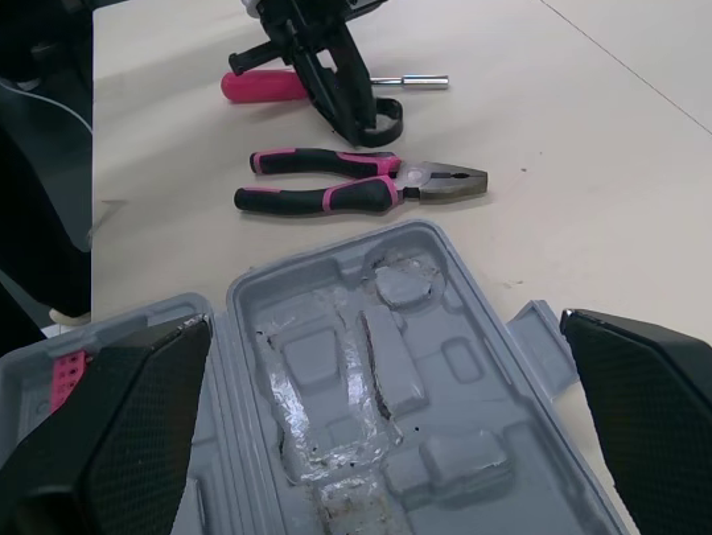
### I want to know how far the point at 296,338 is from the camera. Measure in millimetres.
Roughly 261 millimetres

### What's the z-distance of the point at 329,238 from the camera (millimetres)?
Roughly 311 millimetres

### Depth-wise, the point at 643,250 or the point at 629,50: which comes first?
The point at 643,250

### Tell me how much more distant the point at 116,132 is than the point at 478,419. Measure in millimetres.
Roughly 190 millimetres

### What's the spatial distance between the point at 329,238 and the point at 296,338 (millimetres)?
Roughly 75 millimetres

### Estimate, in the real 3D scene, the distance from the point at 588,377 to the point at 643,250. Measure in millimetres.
Roughly 218 millimetres

